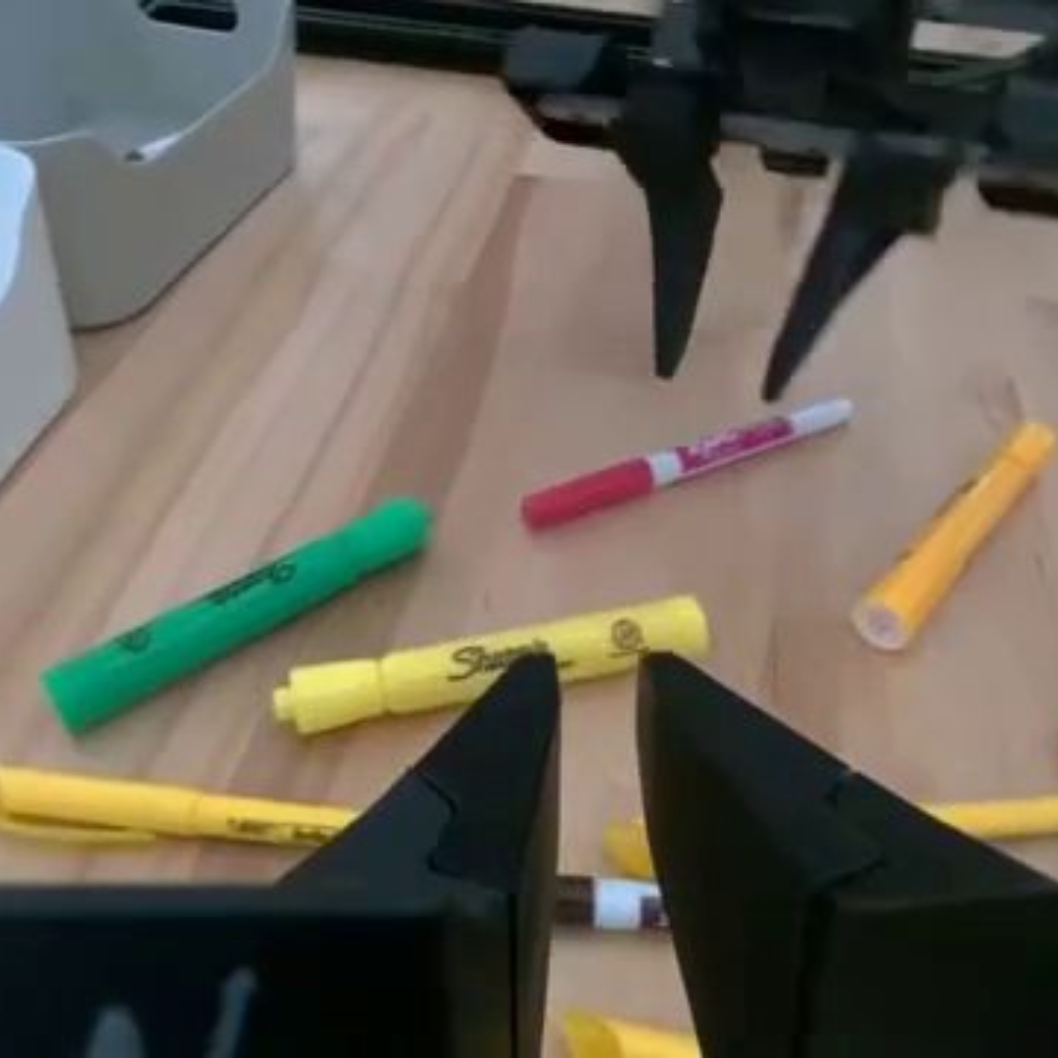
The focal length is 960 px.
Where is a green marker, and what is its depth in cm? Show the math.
Pixel: (166, 648)
Edges: (54, 706), (430, 518)
Size in the image = sqrt((430 - 54)**2 + (706 - 518)**2) = 420 px
Actual size ~ 11.8 cm
Distance from the camera = focal length * actual size / size in the image = 960 * 11.8 / 420 = 27.0 cm
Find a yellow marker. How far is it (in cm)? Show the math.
Pixel: (342, 692)
Edges: (273, 707), (703, 624)
Size in the image = sqrt((703 - 273)**2 + (707 - 624)**2) = 438 px
Actual size ~ 12.2 cm
Distance from the camera = focal length * actual size / size in the image = 960 * 12.2 / 438 = 26.7 cm
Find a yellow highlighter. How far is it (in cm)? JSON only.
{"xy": [1033, 818], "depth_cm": 24.7}
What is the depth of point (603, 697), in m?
0.271
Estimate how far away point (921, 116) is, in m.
0.269
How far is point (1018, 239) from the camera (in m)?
0.456
